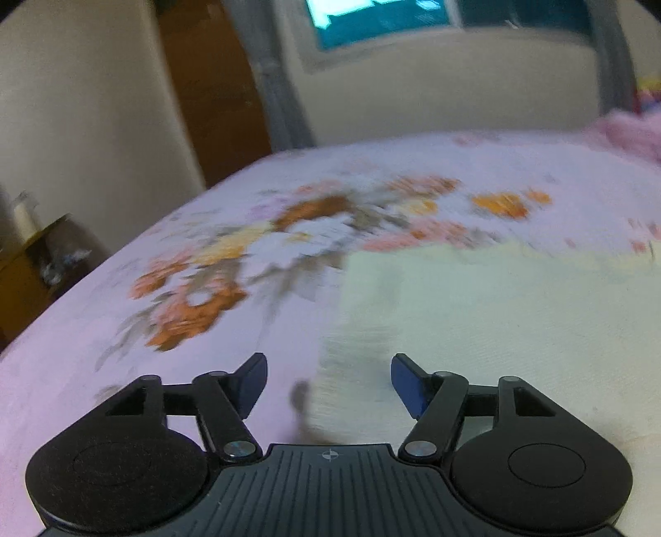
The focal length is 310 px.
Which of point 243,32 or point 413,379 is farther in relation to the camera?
point 243,32

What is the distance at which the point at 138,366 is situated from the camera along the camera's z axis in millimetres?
211

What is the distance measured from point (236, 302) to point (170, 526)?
22.9 centimetres

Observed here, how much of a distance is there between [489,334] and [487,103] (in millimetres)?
1437

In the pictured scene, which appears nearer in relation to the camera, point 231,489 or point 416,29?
point 231,489

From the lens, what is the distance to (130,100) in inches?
62.81

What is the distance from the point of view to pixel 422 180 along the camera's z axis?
400mm

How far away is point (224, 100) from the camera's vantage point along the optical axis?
172.9 cm

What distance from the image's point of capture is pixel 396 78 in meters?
1.25

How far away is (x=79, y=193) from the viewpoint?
4.733 feet

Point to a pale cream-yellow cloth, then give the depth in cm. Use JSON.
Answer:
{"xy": [496, 322], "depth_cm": 16.0}

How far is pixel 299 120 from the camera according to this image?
153.5 cm

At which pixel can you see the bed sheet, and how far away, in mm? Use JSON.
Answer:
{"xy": [124, 331], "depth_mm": 270}

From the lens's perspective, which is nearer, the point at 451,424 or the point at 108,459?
the point at 108,459

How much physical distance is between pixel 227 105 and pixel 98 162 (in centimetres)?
97.7

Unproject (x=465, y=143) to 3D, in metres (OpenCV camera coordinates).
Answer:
(0.282, -0.304, 0.565)

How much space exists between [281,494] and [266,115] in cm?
198.9

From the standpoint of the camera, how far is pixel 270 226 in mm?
394

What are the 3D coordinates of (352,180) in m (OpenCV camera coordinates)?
(0.031, -0.171, 0.482)
